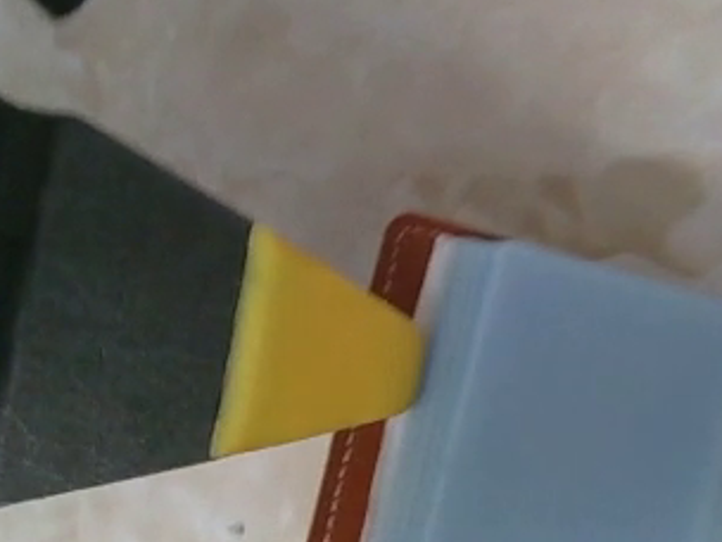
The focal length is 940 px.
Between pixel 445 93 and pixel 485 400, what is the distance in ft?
0.365

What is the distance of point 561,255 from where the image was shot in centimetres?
16.3

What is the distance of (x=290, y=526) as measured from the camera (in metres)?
0.239

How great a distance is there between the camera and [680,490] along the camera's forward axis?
16.3 cm

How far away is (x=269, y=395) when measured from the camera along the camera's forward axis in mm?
140

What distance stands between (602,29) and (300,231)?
0.320ft

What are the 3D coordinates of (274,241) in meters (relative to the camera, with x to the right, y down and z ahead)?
(-0.013, -0.004, 0.141)

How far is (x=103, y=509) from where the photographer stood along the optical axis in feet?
0.913

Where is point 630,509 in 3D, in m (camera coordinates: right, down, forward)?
(0.048, 0.042, 0.161)

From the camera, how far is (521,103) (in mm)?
231

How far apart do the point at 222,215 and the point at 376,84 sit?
0.426ft

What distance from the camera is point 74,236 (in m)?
0.137

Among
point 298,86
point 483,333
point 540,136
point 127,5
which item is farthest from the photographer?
point 127,5

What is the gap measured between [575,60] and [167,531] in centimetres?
16.6

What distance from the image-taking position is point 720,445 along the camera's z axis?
0.166m

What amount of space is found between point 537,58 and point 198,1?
0.437ft

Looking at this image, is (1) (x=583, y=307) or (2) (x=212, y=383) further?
(1) (x=583, y=307)

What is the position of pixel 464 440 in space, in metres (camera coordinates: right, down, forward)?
(0.018, 0.029, 0.157)

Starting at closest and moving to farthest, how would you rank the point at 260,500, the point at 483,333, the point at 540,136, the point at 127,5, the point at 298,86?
the point at 483,333
the point at 540,136
the point at 260,500
the point at 298,86
the point at 127,5

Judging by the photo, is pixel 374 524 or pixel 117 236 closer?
pixel 117 236

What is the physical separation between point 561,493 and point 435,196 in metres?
0.100

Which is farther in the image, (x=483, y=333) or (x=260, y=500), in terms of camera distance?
(x=260, y=500)

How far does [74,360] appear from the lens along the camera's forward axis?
13.6 centimetres
